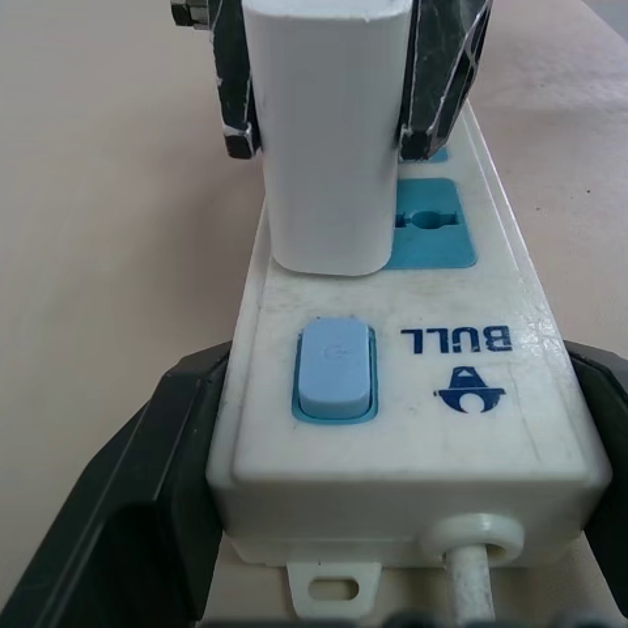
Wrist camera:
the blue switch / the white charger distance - 36 millimetres
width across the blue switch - 12 millimetres
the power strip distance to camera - 79 millimetres
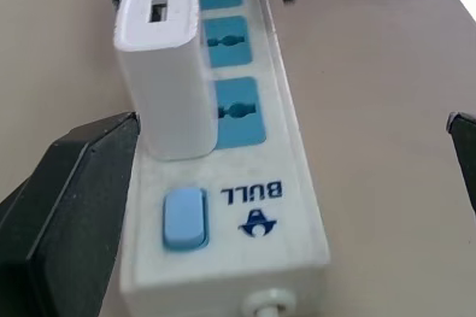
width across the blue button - 13 millimetres
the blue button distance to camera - 136 millimetres
